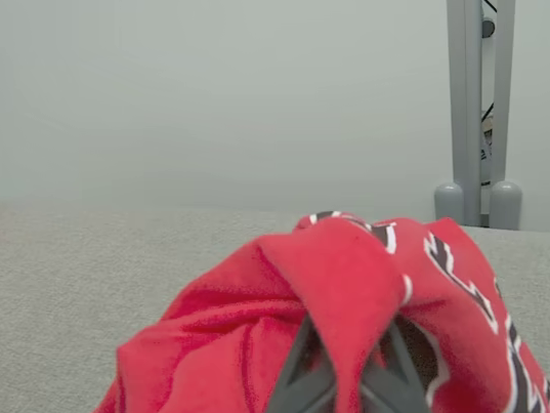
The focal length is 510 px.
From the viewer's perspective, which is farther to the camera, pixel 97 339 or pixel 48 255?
pixel 48 255

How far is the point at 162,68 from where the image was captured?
72.2cm

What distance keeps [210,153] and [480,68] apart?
396 mm

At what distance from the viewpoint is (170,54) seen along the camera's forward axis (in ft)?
2.31

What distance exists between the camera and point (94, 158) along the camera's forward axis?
2.895ft

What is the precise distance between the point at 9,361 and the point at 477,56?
518 millimetres

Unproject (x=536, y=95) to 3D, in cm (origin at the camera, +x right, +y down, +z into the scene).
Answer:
(28.9, -12.4, 54.0)

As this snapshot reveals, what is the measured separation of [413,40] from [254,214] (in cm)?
27.4

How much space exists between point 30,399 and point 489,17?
529 millimetres

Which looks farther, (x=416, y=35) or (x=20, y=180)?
(x=20, y=180)

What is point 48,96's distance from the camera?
33.14 inches

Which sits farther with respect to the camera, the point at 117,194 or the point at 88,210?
the point at 117,194

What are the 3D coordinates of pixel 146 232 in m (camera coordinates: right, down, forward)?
(-0.112, 0.024, 0.470)

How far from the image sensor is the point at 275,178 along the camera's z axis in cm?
75.2

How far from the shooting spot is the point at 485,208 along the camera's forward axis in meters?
0.65

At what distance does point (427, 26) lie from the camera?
0.55 m

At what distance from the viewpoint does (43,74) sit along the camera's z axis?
821 mm
